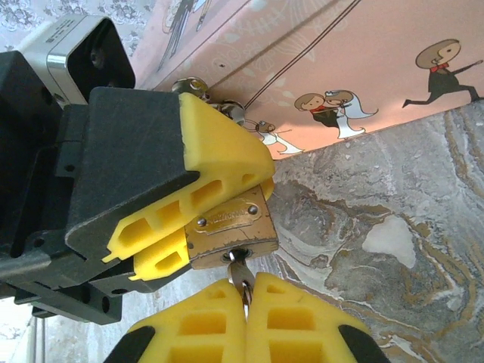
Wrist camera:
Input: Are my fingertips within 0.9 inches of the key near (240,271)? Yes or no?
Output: yes
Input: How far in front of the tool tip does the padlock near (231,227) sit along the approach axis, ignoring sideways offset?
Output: 0.8 centimeters
